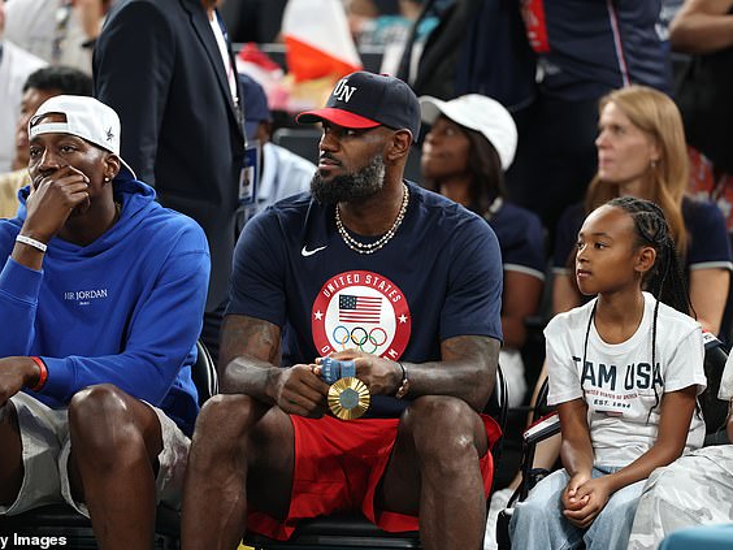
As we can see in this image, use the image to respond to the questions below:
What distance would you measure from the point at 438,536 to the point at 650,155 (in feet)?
12.7

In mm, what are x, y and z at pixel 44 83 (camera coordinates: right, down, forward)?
(-1280, -760, 12192)

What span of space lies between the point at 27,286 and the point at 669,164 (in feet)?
11.6

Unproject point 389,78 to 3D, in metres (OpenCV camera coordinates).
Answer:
(0.07, -0.57, 8.93)

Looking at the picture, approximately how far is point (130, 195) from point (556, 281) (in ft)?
8.92

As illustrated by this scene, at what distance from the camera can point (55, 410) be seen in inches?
338

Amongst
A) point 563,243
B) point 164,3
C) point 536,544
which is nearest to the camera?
point 536,544

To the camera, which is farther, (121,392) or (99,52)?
(99,52)

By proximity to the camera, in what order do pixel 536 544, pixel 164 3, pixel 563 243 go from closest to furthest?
pixel 536 544 < pixel 164 3 < pixel 563 243

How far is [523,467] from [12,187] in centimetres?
390

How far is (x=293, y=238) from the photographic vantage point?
29.0ft

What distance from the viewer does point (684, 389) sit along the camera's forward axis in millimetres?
8369

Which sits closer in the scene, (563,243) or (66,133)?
(66,133)

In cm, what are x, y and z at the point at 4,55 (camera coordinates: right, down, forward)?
(-165, -100, 1393)

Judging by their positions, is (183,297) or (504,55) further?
(504,55)

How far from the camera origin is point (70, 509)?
8.37m

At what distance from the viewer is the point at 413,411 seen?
26.2 feet

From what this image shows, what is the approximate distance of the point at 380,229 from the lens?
29.0ft

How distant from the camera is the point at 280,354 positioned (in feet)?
28.8

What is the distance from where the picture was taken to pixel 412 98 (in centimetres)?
899

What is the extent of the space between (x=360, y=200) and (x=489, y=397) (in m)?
0.69

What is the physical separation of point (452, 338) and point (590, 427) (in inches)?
19.2

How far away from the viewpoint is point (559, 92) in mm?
12713
